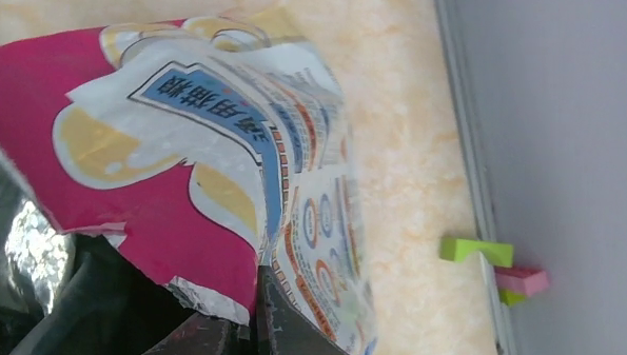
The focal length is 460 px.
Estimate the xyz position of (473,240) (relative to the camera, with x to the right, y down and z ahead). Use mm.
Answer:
(172, 69, 510)

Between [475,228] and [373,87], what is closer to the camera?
[373,87]

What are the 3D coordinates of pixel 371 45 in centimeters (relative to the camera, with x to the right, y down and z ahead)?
(6.0, -13.8, 50.2)

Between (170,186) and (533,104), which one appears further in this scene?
(533,104)

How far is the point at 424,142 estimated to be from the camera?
0.520 meters

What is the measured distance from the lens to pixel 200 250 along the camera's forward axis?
0.337ft

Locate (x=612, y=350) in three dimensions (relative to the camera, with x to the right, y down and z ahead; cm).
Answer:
(31.0, 18.1, 49.4)

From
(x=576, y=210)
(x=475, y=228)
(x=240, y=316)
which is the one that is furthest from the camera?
(x=475, y=228)

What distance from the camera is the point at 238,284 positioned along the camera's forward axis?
10.3cm

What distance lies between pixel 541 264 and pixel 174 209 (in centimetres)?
54.5

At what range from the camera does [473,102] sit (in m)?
0.558

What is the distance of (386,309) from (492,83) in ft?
0.948

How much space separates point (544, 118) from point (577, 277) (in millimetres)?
175

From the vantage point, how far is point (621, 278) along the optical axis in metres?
0.470

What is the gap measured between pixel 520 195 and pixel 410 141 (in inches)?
6.15

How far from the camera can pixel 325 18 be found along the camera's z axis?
0.483 metres

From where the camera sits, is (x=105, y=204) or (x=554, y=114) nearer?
(x=105, y=204)

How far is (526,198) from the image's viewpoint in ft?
1.816

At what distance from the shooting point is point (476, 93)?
563 millimetres

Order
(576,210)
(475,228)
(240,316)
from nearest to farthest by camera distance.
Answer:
1. (240,316)
2. (576,210)
3. (475,228)

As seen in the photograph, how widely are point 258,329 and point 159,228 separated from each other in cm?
3.2

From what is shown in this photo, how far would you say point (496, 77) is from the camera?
554mm

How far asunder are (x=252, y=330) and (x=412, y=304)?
0.435 meters
